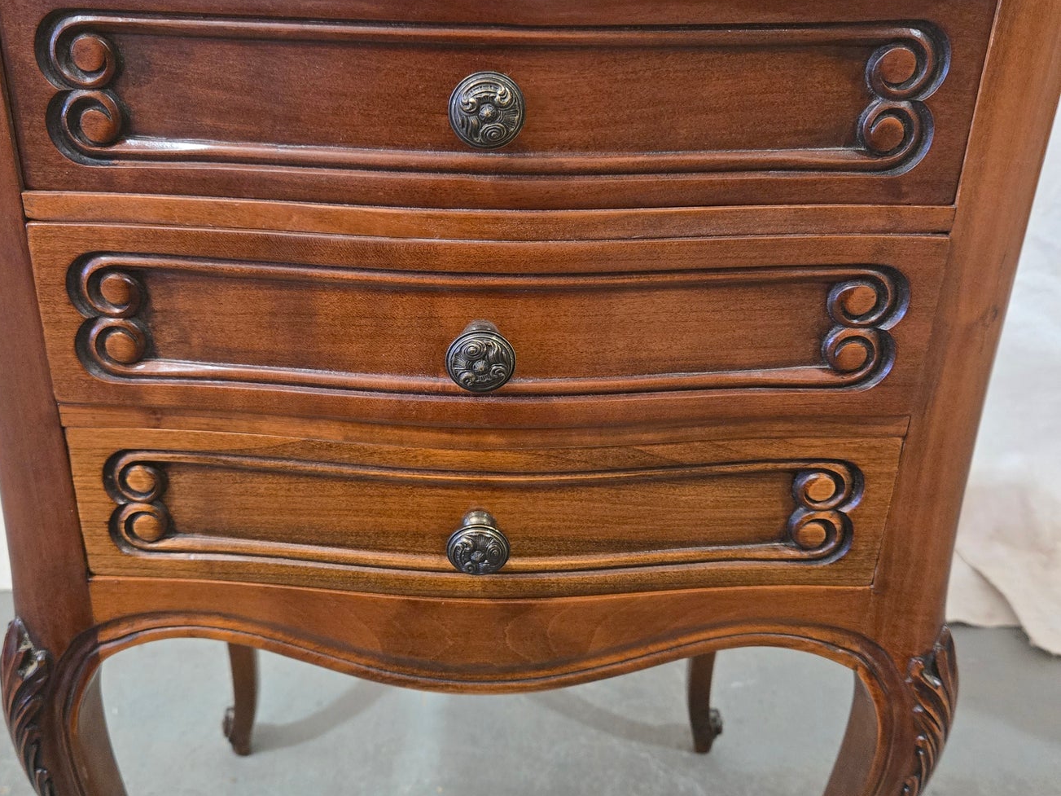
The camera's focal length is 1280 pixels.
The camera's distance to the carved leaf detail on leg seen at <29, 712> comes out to 54.1 centimeters.
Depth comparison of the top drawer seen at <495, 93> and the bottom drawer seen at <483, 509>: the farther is the bottom drawer.
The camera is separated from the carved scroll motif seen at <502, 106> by 44.2 centimeters.
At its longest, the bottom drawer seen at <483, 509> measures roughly 32.6 centimeters.
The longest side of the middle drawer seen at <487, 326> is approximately 33.3 centimeters.
